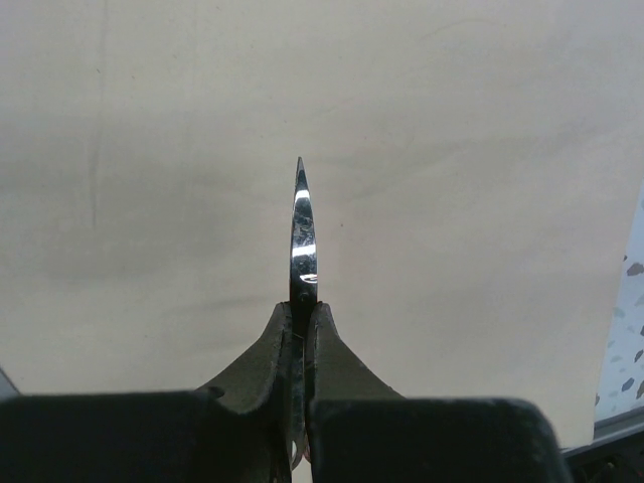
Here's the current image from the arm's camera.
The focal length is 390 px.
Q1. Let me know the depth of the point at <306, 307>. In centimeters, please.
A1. 13.5

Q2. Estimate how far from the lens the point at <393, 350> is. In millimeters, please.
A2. 268

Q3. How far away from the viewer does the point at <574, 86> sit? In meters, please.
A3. 0.249

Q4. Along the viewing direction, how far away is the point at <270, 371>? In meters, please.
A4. 0.084

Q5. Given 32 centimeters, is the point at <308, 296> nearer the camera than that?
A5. Yep.

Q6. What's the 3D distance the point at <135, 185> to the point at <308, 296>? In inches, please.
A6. 4.4

